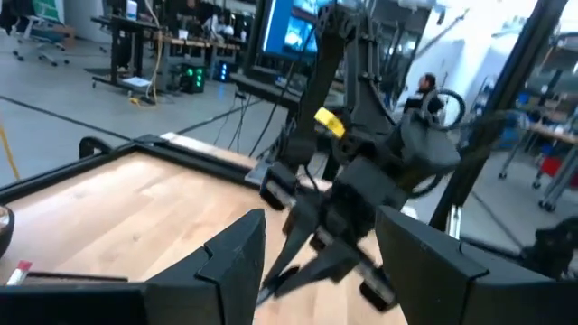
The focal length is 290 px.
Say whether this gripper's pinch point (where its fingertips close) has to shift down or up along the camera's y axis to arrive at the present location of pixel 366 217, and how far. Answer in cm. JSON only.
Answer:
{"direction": "down", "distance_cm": 3.0}

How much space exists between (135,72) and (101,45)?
2.14m

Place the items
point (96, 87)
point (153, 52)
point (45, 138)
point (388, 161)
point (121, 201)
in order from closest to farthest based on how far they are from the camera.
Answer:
point (388, 161), point (121, 201), point (45, 138), point (96, 87), point (153, 52)

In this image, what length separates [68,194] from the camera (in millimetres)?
501

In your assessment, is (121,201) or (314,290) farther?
(121,201)

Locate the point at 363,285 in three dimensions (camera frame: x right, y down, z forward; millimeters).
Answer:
(74, 124, 299)

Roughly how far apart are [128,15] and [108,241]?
428.3 centimetres

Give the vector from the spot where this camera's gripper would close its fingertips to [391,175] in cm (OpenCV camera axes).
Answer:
(8.9, -0.9, 17.9)

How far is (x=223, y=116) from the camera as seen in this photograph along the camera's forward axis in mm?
4167

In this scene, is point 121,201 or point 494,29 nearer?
point 121,201

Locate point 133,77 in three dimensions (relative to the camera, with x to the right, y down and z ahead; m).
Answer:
(-2.241, -1.253, 4.115)

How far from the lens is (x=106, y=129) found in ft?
9.29

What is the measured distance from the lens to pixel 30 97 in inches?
121.92

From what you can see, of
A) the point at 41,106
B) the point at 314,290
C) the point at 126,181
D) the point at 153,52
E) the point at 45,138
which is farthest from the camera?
the point at 153,52

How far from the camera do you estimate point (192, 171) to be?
2.258 ft

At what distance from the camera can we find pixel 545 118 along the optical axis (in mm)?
4243

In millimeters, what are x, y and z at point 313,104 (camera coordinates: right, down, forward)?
(45, -122, 585)

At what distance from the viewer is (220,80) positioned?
583.2 cm

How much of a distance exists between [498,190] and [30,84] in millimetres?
6021

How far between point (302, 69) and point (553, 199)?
394.5cm

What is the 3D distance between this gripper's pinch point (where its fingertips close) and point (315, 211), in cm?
18.4

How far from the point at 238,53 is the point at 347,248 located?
5.98 m

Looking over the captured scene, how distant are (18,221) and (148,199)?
0.593 ft

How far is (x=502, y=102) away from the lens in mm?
527

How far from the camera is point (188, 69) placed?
15.518ft

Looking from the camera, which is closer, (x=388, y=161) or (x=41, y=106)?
(x=388, y=161)

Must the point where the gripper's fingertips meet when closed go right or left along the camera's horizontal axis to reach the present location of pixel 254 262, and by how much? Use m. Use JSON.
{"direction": "left", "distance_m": 0.021}
